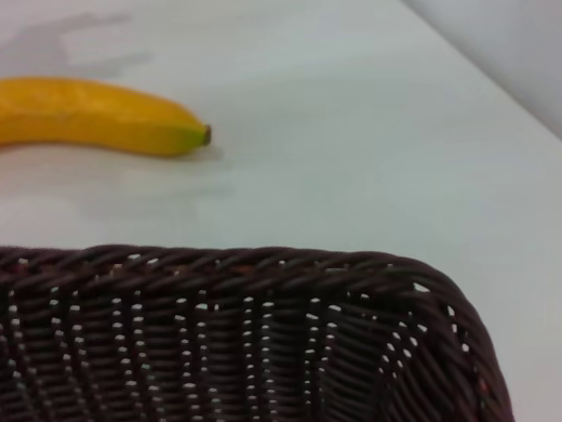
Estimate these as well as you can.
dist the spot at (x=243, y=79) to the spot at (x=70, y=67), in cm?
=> 13.1 centimetres
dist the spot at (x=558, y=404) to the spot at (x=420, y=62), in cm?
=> 29.1 centimetres
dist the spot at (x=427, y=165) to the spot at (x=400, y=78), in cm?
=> 9.6 centimetres
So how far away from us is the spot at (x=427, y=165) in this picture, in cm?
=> 43.3 centimetres
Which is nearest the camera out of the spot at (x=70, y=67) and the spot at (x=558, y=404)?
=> the spot at (x=558, y=404)
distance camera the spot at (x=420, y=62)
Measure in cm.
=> 51.2 centimetres
